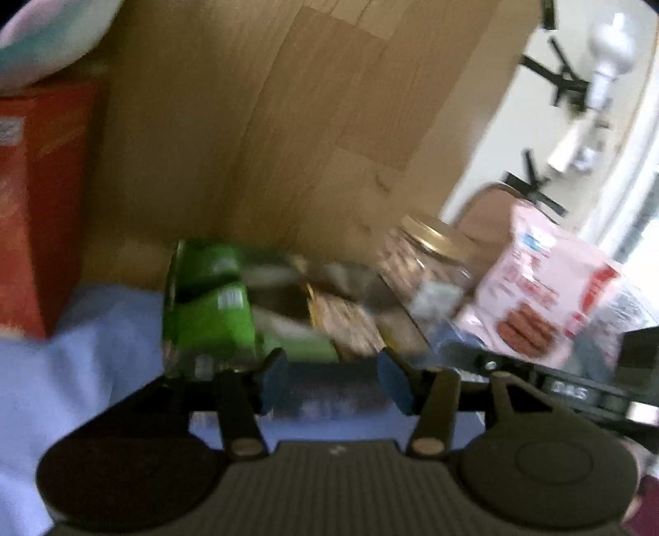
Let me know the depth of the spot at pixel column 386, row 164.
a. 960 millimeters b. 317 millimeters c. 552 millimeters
b

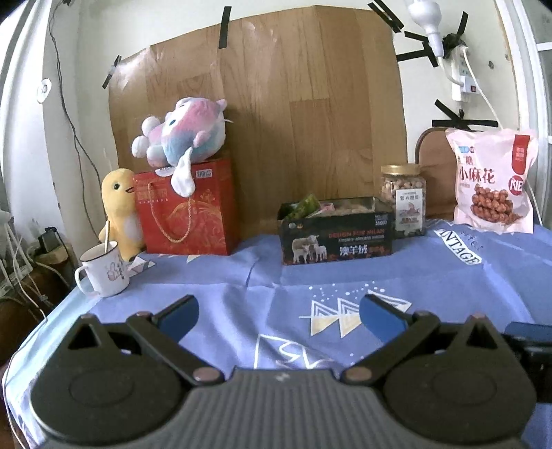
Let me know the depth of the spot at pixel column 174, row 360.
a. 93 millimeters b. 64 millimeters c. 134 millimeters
b

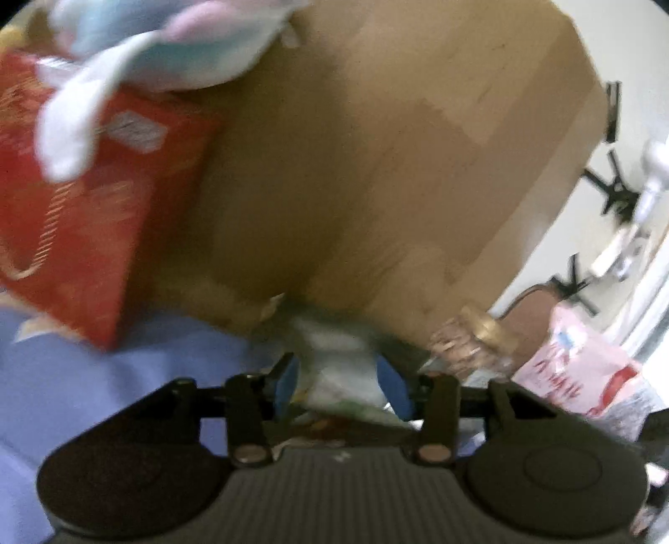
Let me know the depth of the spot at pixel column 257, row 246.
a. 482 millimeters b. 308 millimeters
b

